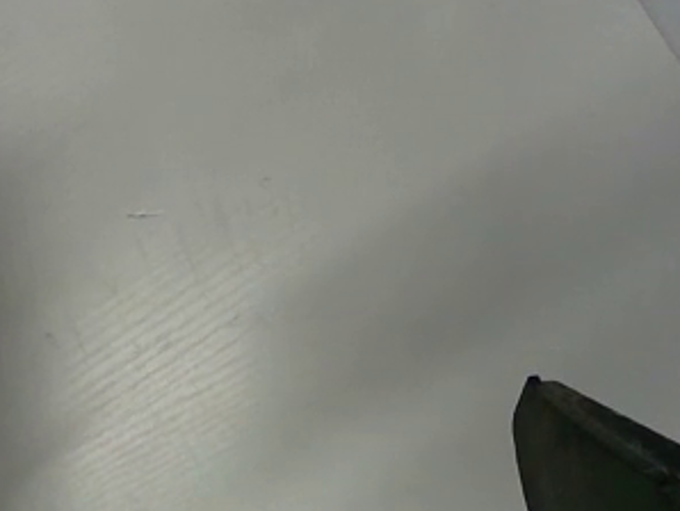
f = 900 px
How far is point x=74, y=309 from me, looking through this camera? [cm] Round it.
31 centimeters
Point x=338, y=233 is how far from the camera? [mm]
306 millimeters
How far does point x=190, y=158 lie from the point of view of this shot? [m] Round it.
0.31 meters
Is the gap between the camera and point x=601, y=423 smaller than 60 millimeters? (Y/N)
N
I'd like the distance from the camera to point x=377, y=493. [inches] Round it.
12 inches
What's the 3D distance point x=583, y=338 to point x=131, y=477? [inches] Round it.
6 inches
